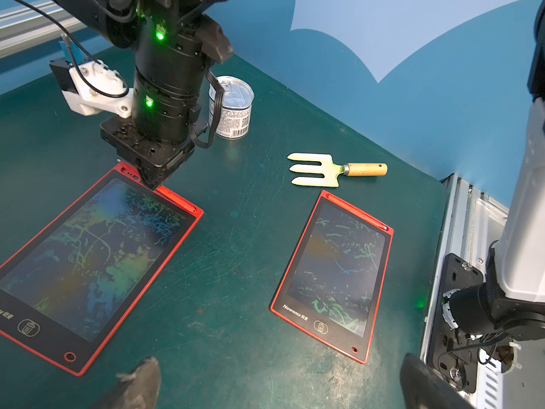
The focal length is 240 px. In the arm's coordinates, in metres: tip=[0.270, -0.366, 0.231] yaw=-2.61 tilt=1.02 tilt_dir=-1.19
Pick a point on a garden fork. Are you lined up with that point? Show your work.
Garden fork: at (331, 170)
Spot straight below the gripper: (235, 370)
Error right in the image: about 0.147 m
Error up in the image: about 0.300 m
Image right, in the arm's axes = (cos(yaw), sin(yaw)) = (cos(-2.61), sin(-2.61)) = (-0.862, -0.507)
Image up, in the arm's axes = (-sin(yaw), cos(yaw)) = (0.507, -0.862)
Move = error right * image right + error up * image up = 0.147 * (-0.862, -0.507) + 0.300 * (0.507, -0.862) = (0.025, -0.333) m
Target = tip + move = (0.270, -0.366) + (0.025, -0.333) = (0.295, -0.699) m
Distance to move = sqrt(0.025^2 + (-0.333)^2) = 0.334 m
Lined up (within 0.02 m)? 0.334 >= 0.02, so no
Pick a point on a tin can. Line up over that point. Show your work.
Tin can: at (232, 107)
Spot straight below the gripper: (235, 370)
Error right in the image: about -0.041 m
Error up in the image: about 0.334 m
Image right, in the arm's axes = (cos(yaw), sin(yaw)) = (cos(-2.61), sin(-2.61)) = (-0.862, -0.507)
Image up, in the arm's axes = (-sin(yaw), cos(yaw)) = (0.507, -0.862)
Move = error right * image right + error up * image up = -0.041 * (-0.862, -0.507) + 0.334 * (0.507, -0.862) = (0.205, -0.267) m
Target = tip + move = (0.270, -0.366) + (0.205, -0.267) = (0.475, -0.633) m
Distance to move = sqrt(0.205^2 + (-0.267)^2) = 0.337 m
Already lined up (within 0.02 m)? 0.337 >= 0.02, so no
